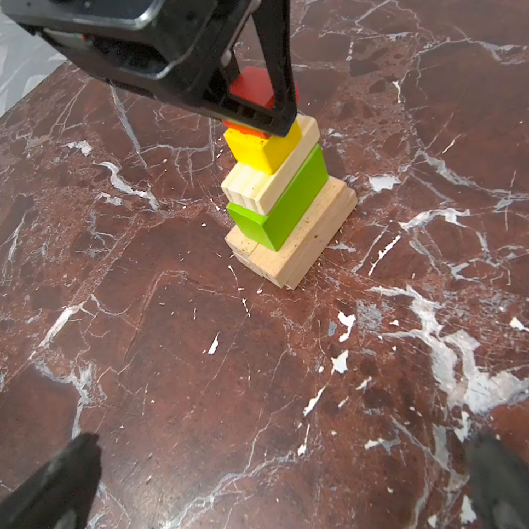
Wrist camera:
> Along the image's horizontal axis, which side of the tan block at [251, 188] do the jaws fall on?
right
> The location of the yellow cube at [262, 154]: how do I move the block tower at [291, 204] there, using the camera's left/right, up/down and forward/back?
1.6 cm to the left, 2.1 cm up, 3.2 cm back
> Determine whether a 30 cm forward translation of the gripper moves the fingertips beyond the point level with the tan block at [251, 188]. Answer yes or no.
yes
